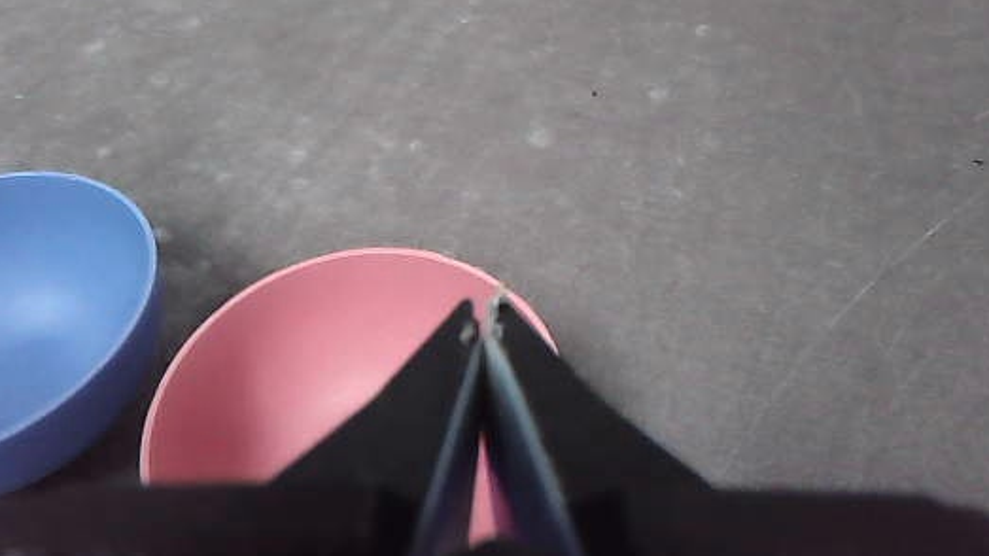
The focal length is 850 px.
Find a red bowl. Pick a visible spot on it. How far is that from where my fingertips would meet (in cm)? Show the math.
Where the fingertips would meet: pixel (483, 320), depth: about 13.4 cm
Red bowl: pixel (299, 352), depth: about 35.9 cm
Ahead = object depth - fingertip depth = 35.9 - 13.4 = 22.5 cm
Right of the fingertips: about -7.7 cm
Down from the fingertips: about 5.7 cm
Straight-line distance = sqrt(ahead^2 + right^2 + down^2) = sqrt(22.5^2 + (-7.7)^2 + 5.7^2) = 24.5 cm
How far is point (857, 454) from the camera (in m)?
0.363
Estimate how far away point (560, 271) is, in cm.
43.8
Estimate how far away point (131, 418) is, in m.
0.380
